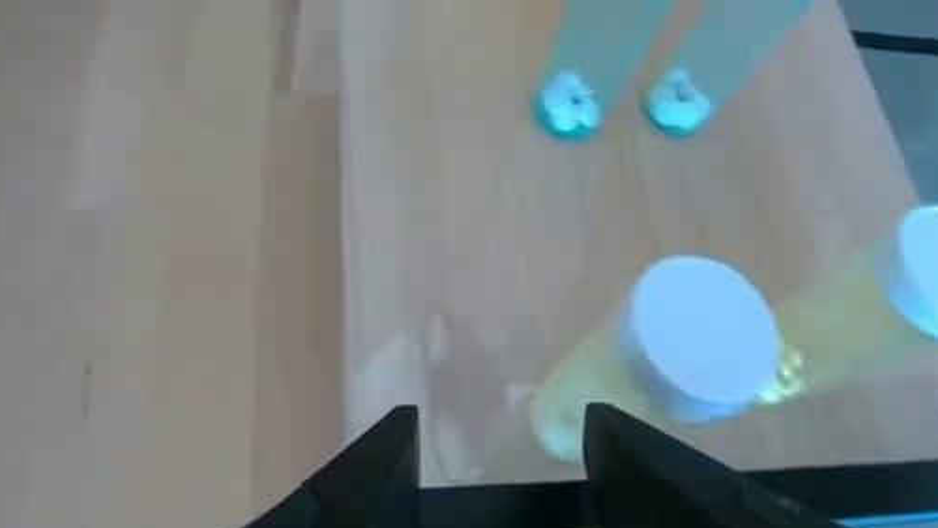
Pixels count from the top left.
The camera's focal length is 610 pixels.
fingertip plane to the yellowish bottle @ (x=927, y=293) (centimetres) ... 1.4
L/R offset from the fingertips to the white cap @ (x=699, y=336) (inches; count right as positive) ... 1.2
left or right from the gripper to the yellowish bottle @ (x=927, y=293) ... right
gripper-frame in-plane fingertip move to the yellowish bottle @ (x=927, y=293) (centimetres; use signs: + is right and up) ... 8.0, 2.3
